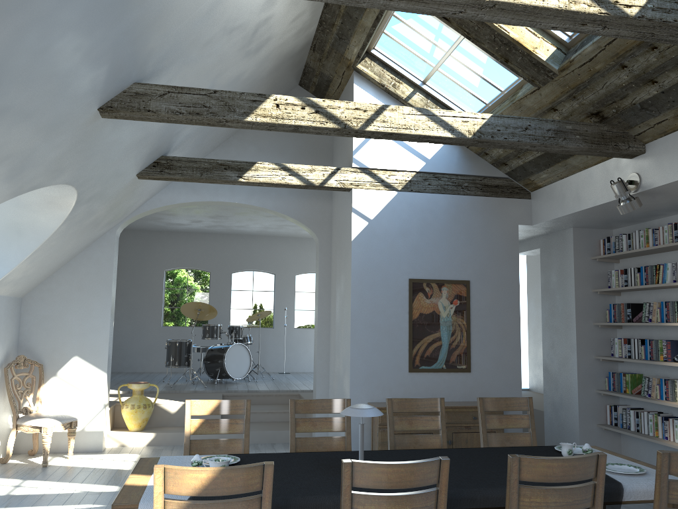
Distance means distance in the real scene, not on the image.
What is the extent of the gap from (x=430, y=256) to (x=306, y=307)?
6575 mm

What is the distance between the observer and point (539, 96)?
5394 millimetres

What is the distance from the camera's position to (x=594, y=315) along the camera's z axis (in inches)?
279

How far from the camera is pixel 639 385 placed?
6.44 metres

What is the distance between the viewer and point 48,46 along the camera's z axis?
324 centimetres

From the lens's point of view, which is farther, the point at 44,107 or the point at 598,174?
the point at 598,174

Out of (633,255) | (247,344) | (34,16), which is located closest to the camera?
(34,16)

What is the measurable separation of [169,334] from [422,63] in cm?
820

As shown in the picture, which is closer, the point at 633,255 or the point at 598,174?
the point at 598,174

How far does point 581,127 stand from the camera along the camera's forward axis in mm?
5074

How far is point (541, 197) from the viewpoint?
6.86 meters

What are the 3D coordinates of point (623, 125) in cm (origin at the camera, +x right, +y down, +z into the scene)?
(248, -112, 512)

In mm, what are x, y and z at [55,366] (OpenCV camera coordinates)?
(-3391, 1336, 7034)

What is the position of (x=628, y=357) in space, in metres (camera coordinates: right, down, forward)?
(3.26, 1.16, 6.60)

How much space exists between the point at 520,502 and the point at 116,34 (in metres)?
3.45

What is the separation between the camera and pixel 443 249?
22.3ft

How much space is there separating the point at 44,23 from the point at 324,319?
5.27 meters

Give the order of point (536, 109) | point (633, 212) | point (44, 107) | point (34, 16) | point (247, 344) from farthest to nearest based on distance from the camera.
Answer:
point (247, 344)
point (633, 212)
point (536, 109)
point (44, 107)
point (34, 16)

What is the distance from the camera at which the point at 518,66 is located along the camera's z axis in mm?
5192

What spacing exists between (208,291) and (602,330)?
8.14 meters

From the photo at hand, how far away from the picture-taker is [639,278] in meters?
6.47

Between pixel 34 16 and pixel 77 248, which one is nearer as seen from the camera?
pixel 34 16

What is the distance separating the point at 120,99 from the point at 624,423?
243 inches
